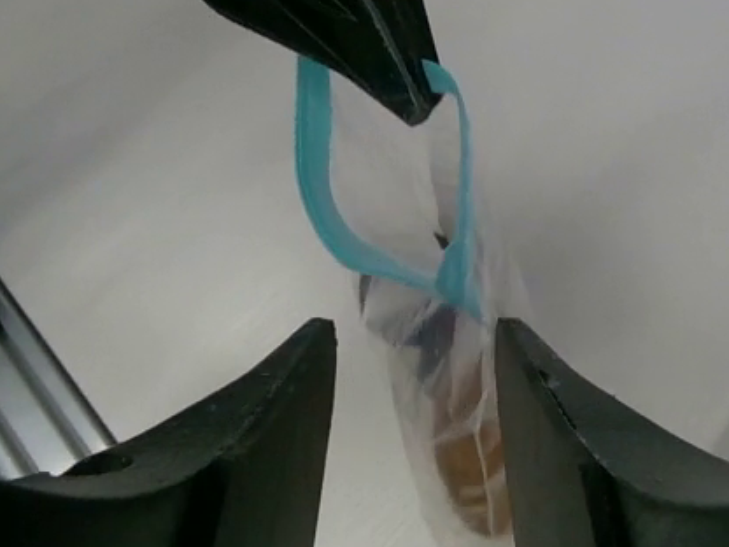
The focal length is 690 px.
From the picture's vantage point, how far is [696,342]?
388 millimetres

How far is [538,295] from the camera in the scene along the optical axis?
1.374 feet

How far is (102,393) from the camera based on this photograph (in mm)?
452

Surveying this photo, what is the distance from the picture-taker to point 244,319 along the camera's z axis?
1.488 feet

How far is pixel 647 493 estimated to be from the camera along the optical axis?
0.197 ft

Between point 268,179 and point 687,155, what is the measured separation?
0.942 ft

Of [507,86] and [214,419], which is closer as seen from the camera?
[214,419]

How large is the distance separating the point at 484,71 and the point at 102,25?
1.067 feet

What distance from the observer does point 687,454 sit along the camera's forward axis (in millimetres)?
77

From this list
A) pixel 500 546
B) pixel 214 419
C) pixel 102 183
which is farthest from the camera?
pixel 102 183

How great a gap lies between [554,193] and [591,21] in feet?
0.492

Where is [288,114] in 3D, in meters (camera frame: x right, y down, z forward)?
(-0.056, -0.117, 0.510)

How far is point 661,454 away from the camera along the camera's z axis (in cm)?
7.7

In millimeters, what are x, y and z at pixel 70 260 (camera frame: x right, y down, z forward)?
(-203, -10, 498)

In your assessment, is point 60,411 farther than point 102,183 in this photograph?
No

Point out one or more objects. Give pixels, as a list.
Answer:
- zip-top bag (458, 251)

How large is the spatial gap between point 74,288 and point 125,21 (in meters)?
0.238

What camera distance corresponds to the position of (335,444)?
41.0 centimetres
